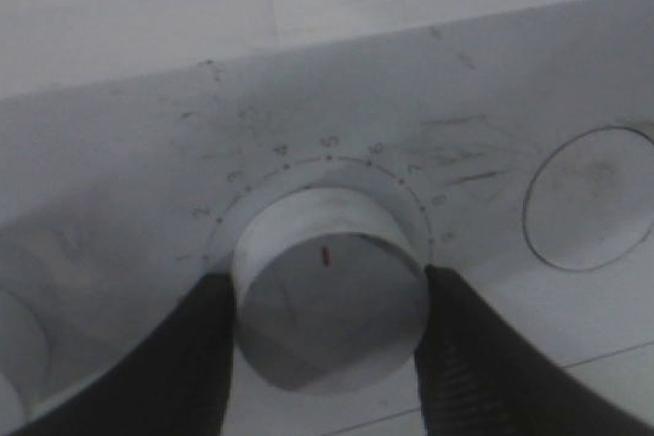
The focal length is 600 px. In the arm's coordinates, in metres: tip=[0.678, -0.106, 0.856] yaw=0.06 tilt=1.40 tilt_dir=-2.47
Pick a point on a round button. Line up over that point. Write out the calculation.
Round button: at (596, 197)
Going straight down, the gripper lands at: (324, 316)
Offset right in the image ~ -0.014 m (measured in the arm's xy plane; from this camera angle, the point appears right of the landing spot)
Offset up in the image ~ 0.002 m
Image right, in the arm's axes = (cos(yaw), sin(yaw)) = (cos(0.06), sin(0.06)) = (0.998, 0.060)
Image up, in the arm's axes = (-sin(yaw), cos(yaw)) = (-0.060, 0.998)
Move = offset right * image right + offset up * image up = -0.014 * (0.998, 0.060) + 0.002 * (-0.060, 0.998) = (-0.014, 0.001) m
Goal = tip + move = (0.678, -0.106) + (-0.014, 0.001) = (0.664, -0.105) m
Length of the move = sqrt((-0.014)**2 + 0.001**2) = 0.014 m
Lined up already (within 0.02 m)? 0.014 < 0.02, so yes
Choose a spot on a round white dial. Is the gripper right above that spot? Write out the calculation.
Round white dial: at (335, 328)
Going straight down, the gripper lands at: (324, 316)
Offset right in the image ~ 0.007 m
Offset up in the image ~ 0.010 m
Image right, in the arm's axes = (cos(yaw), sin(yaw)) = (cos(0.06), sin(0.06)) = (0.998, 0.060)
Image up, in the arm's axes = (-sin(yaw), cos(yaw)) = (-0.060, 0.998)
Move = offset right * image right + offset up * image up = 0.007 * (0.998, 0.060) + 0.010 * (-0.060, 0.998) = (0.006, 0.010) m
Goal = tip + move = (0.678, -0.106) + (0.006, 0.010) = (0.684, -0.096) m
Length of the move = sqrt(0.006**2 + 0.010**2) = 0.012 m
Lined up (within 0.02 m)? 0.012 < 0.02, so yes
